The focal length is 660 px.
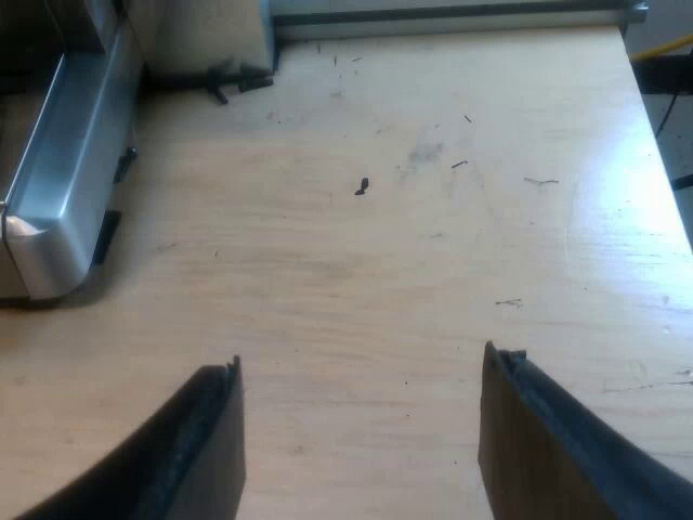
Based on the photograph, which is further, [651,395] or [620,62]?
[620,62]

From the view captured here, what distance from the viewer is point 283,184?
38.1cm

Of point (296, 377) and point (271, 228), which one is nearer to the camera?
point (296, 377)

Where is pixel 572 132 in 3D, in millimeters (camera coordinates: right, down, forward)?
(126, -81, 387)

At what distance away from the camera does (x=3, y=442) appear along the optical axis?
11.87 inches

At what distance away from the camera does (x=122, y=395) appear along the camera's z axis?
0.310m

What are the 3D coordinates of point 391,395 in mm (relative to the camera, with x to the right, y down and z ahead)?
(16, 56, 299)

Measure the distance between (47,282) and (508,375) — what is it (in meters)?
0.272

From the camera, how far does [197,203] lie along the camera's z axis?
37.8 cm

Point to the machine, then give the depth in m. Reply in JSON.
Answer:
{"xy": [60, 195], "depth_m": 0.308}

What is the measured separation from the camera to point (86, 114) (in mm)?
339

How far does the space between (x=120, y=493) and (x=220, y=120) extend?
36.8 cm

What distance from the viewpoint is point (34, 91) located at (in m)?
0.347

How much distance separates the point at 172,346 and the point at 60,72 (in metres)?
0.159

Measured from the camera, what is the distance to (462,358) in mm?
307

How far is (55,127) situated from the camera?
0.331 m

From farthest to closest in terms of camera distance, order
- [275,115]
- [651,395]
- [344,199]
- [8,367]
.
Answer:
1. [275,115]
2. [344,199]
3. [8,367]
4. [651,395]

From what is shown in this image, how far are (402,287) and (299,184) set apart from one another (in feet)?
0.307
